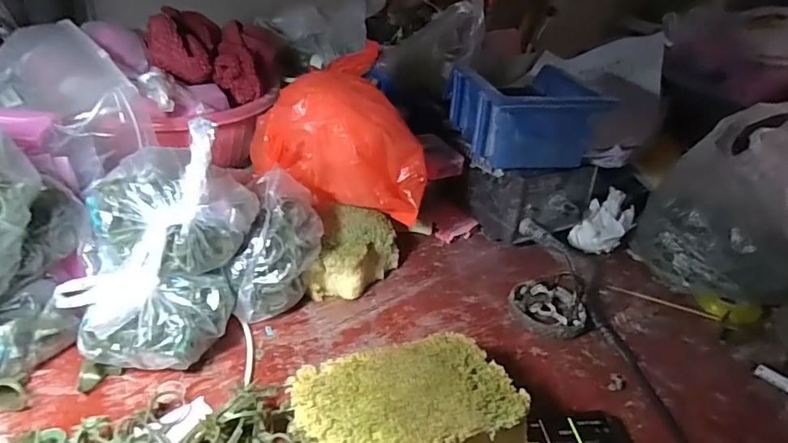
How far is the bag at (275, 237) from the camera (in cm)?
43.9
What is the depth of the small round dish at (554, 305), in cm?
47.3
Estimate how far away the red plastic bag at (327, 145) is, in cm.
49.6
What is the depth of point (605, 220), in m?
0.554
